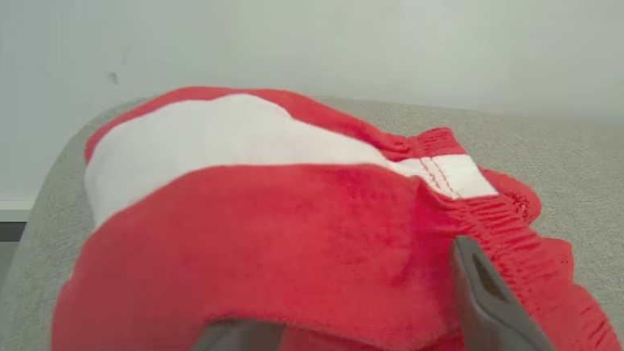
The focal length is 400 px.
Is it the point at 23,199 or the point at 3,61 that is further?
the point at 23,199

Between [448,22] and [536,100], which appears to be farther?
[536,100]

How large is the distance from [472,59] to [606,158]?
204mm

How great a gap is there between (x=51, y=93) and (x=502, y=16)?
1.441 ft

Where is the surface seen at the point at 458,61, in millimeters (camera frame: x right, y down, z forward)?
(151, -119, 408)

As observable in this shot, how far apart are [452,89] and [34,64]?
1.316 feet

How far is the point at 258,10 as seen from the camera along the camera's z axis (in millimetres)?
381

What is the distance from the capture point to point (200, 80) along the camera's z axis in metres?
0.426

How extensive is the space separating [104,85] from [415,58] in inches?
11.89

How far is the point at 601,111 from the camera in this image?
44.6cm

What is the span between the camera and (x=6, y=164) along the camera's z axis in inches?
19.23

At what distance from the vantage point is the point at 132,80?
42.6 cm

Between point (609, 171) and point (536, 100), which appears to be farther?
point (536, 100)

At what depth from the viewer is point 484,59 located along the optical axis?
40.6 centimetres

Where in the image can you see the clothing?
(290,255)

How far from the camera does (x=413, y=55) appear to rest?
40.6 centimetres

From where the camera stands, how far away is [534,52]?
400mm

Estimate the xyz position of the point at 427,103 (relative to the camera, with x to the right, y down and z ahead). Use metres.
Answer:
(0.129, -0.082, 0.442)
